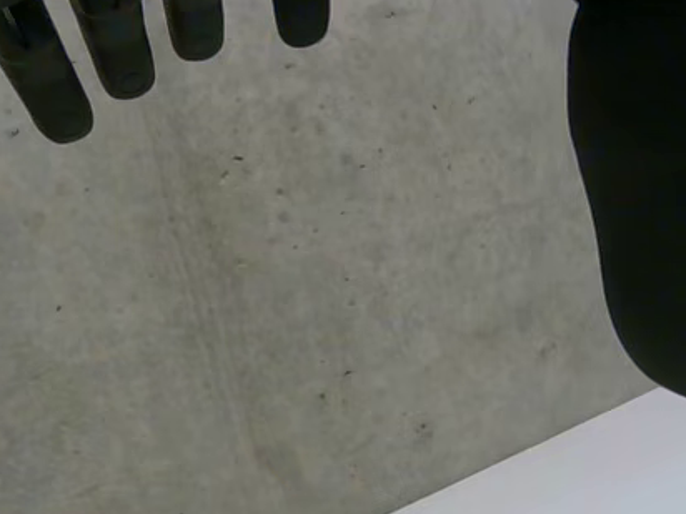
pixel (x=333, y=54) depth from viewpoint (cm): 76
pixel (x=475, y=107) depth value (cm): 84
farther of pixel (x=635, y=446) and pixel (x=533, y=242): pixel (x=533, y=242)
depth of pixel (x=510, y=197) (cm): 85
